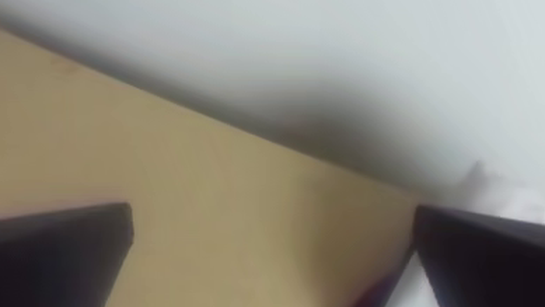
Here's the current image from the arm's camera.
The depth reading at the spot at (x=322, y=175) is 50.4 centimetres.
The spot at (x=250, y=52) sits 60.0 centimetres from the camera.
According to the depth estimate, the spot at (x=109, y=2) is 60.0 centimetres from the camera.
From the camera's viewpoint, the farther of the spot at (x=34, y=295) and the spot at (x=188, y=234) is the spot at (x=188, y=234).
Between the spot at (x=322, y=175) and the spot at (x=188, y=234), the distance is 16.3 centimetres.
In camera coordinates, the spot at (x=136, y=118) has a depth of 48.8 centimetres.
